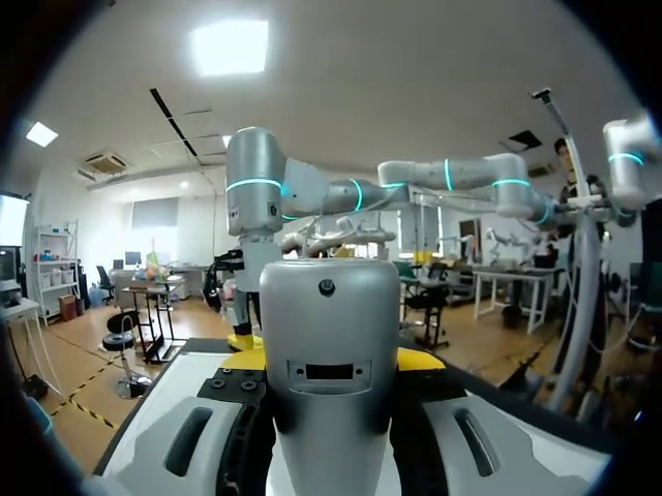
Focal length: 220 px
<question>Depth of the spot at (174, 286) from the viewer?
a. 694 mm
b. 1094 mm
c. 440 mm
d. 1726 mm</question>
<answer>d. 1726 mm</answer>
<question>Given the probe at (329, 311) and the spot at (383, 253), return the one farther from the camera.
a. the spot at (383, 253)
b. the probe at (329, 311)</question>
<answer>a. the spot at (383, 253)</answer>
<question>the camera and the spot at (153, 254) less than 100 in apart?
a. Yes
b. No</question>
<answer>a. Yes</answer>
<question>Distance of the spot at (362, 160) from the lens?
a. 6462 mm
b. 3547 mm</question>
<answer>b. 3547 mm</answer>
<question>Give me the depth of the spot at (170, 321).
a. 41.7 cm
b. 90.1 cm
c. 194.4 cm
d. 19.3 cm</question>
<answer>c. 194.4 cm</answer>
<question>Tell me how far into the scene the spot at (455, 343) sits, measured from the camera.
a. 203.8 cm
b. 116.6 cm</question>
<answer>a. 203.8 cm</answer>
